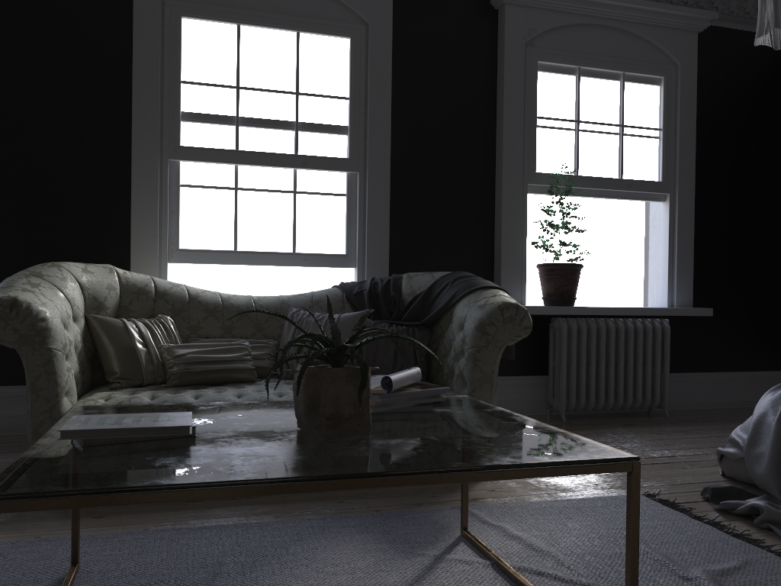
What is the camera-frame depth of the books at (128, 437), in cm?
182.7
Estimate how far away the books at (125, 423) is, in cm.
176.3
